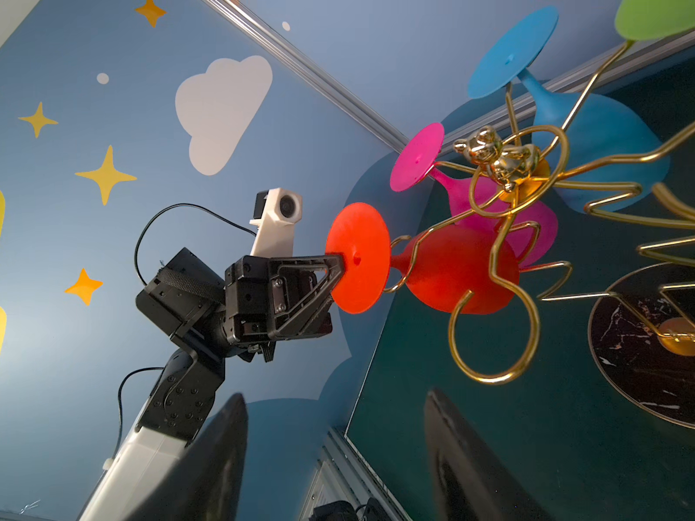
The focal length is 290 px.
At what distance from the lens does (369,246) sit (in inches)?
7.81

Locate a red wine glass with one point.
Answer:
[451,270]

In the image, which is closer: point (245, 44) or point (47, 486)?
point (47, 486)

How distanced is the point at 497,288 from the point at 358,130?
2.212ft

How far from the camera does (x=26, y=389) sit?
0.514 metres

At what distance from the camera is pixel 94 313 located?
0.552 meters

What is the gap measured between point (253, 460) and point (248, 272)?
631 mm

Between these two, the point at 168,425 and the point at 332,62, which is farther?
the point at 332,62

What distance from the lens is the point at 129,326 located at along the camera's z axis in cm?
58.0

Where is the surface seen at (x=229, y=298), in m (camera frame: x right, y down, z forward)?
(-0.101, 0.029, 0.244)

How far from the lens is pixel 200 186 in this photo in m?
0.628

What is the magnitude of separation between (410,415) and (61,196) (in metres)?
0.769

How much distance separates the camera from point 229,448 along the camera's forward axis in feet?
0.251

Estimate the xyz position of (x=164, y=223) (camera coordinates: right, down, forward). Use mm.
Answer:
(-393, -75, 601)

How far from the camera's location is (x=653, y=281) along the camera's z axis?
0.348 metres

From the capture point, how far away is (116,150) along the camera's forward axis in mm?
558

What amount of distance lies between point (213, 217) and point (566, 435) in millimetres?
683

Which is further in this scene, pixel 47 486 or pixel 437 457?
pixel 47 486
